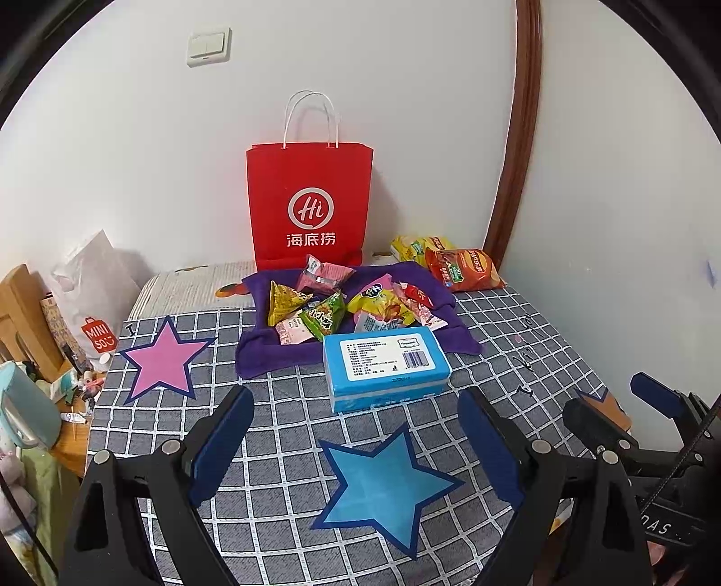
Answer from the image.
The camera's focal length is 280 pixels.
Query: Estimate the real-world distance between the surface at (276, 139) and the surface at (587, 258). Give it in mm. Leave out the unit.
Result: 774
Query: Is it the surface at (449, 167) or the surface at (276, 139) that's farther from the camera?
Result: surface at (449, 167)
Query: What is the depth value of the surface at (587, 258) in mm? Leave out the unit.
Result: 502
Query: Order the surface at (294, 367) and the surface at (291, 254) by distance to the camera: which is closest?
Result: surface at (294, 367)
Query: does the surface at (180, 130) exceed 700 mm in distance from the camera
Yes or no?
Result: no
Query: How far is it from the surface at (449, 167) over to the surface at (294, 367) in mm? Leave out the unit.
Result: 614
